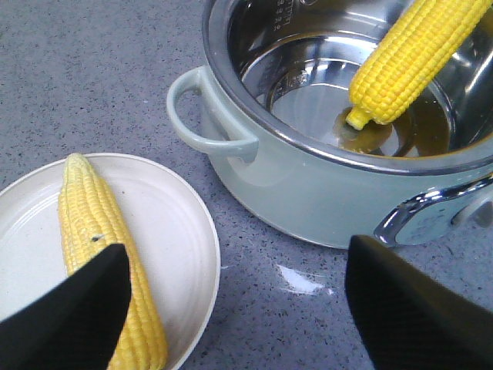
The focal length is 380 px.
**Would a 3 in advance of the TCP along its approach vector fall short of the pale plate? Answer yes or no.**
Yes

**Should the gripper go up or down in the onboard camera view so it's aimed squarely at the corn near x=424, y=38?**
Up

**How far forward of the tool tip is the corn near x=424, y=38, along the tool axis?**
~8 in

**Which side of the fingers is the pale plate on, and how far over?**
Left: 2 in

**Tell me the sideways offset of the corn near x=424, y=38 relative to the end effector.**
Right: 6 in

